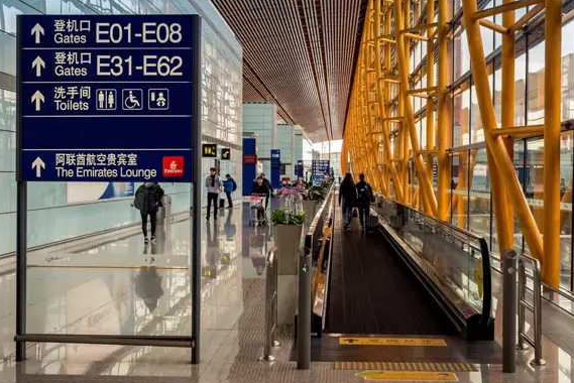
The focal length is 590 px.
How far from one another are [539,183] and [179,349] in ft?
25.0

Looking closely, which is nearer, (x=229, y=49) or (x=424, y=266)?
(x=424, y=266)

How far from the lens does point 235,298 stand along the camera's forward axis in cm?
756

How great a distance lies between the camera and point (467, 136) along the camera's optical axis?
14.9m

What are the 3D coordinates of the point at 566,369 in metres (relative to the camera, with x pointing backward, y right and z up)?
(-4.83, 2.30, -1.47)

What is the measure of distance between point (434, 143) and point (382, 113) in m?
3.42

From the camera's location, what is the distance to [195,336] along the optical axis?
195 inches

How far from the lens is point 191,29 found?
4.94 metres

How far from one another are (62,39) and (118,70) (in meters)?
0.55

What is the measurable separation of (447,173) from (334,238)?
389 cm

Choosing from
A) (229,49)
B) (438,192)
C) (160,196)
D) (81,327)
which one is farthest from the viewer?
(229,49)

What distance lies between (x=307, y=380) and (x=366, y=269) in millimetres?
6326

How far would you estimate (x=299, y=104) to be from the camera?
69451mm

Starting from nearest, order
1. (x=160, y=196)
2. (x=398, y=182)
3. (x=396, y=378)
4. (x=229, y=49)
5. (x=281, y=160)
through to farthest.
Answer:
(x=396, y=378)
(x=160, y=196)
(x=398, y=182)
(x=229, y=49)
(x=281, y=160)

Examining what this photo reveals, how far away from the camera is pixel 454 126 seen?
55.5 ft

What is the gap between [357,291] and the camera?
871cm

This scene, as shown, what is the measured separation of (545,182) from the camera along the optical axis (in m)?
8.22

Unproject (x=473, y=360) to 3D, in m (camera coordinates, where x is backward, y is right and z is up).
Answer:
(-5.19, 1.65, -1.49)

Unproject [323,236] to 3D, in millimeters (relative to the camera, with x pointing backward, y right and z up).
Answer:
(-9134, 563, -695)

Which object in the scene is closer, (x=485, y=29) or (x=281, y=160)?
(x=485, y=29)

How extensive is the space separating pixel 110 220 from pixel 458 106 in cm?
1022

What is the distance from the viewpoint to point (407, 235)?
38.0ft

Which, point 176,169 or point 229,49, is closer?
point 176,169
